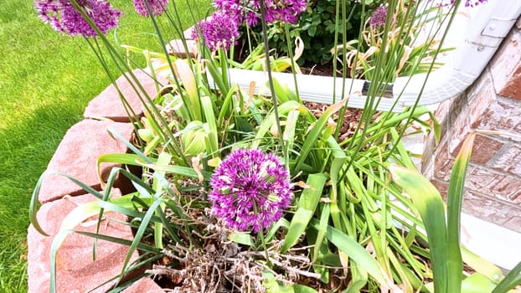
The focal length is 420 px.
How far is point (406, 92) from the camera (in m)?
0.88
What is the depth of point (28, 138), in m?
1.18
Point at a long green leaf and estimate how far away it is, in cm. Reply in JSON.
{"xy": [354, 252], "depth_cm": 65.5}
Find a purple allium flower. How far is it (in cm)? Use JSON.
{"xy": [250, 190], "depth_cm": 50.6}
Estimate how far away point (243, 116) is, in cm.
90.9
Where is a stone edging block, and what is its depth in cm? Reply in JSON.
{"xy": [82, 157], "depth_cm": 84.9}
